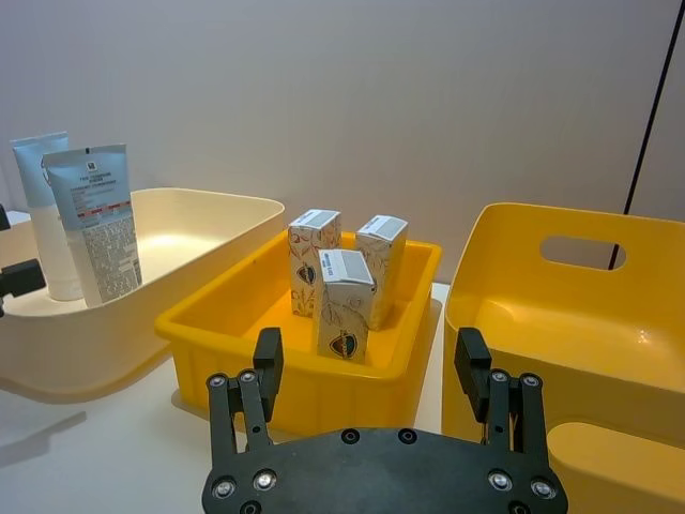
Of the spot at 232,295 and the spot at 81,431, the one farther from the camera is the spot at 232,295.
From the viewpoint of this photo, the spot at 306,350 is 39 centimeters away.
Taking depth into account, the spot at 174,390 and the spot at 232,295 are 9 centimeters apart.
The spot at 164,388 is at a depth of 34 centimeters.
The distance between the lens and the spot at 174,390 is 34 centimeters.
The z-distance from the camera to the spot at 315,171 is 55 centimeters.
